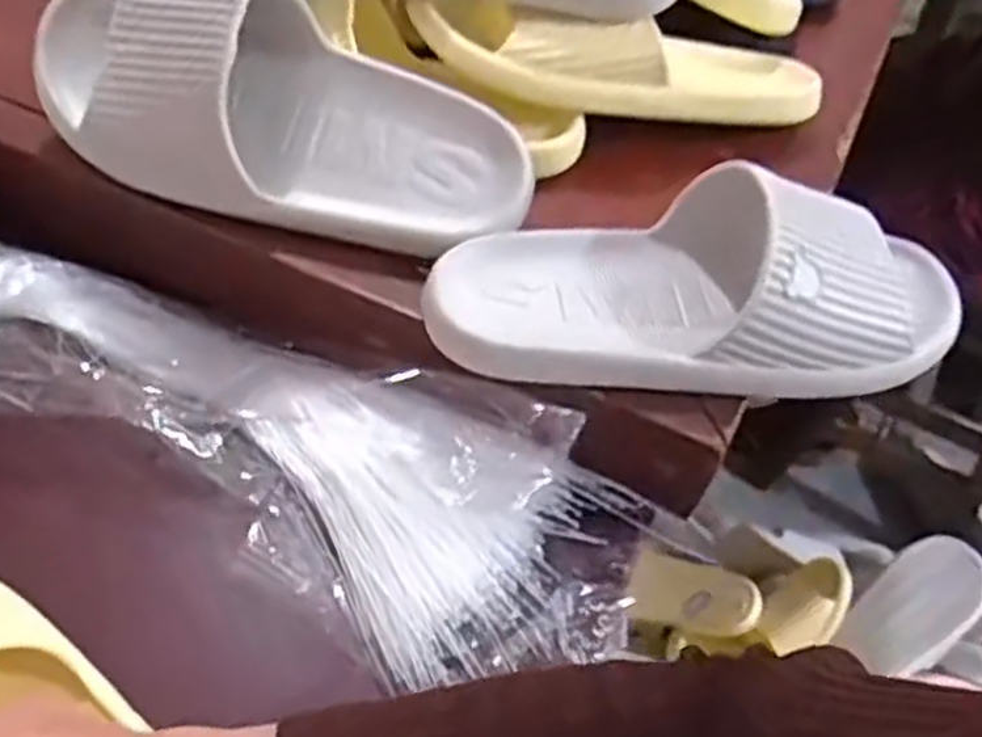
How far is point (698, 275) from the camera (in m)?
0.432
